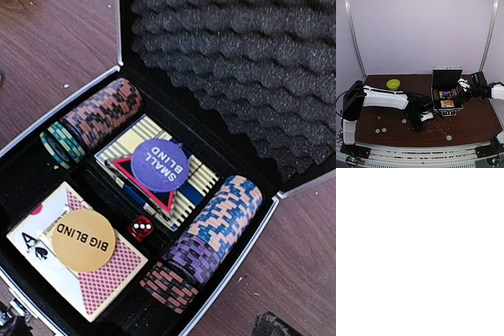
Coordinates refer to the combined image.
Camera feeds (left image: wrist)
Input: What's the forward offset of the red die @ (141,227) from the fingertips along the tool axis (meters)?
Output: 0.120 meters.
